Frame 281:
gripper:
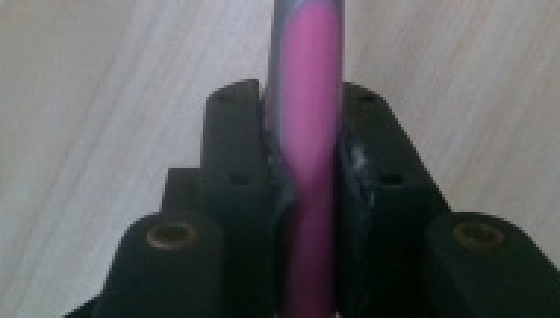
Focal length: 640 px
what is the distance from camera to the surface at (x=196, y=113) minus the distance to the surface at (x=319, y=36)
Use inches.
3.5
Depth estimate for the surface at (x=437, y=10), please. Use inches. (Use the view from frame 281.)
6.3
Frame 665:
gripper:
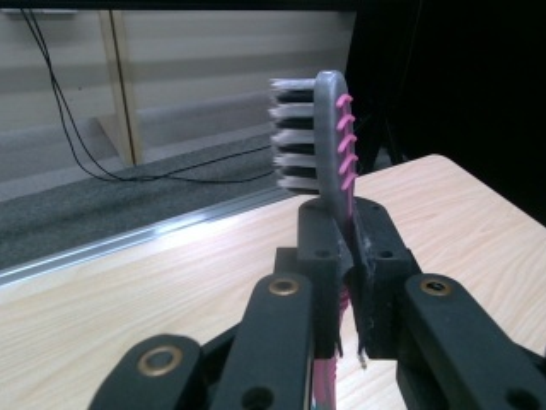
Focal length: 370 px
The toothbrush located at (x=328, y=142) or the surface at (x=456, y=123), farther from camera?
surface at (x=456, y=123)
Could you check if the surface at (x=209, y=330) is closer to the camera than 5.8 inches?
No.
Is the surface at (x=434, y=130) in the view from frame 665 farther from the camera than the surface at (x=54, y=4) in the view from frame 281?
Yes.
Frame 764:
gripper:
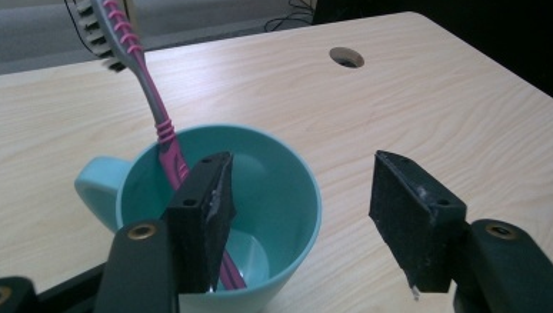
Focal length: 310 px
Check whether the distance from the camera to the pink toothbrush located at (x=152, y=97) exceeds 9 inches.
No.
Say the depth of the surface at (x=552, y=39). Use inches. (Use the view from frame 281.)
6.2
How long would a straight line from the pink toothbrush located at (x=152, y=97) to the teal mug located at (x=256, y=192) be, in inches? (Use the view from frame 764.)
3.2
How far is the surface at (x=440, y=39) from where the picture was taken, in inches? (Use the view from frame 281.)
6.3
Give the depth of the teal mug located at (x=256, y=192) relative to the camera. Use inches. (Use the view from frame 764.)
7.4
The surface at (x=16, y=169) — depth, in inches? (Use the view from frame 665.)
57.7
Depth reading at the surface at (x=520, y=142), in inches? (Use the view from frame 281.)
6.1
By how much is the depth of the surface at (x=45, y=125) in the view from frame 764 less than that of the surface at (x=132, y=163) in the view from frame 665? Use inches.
50.9
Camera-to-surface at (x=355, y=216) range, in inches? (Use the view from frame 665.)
3.8
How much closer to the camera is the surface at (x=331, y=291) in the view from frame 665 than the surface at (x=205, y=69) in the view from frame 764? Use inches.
10.8
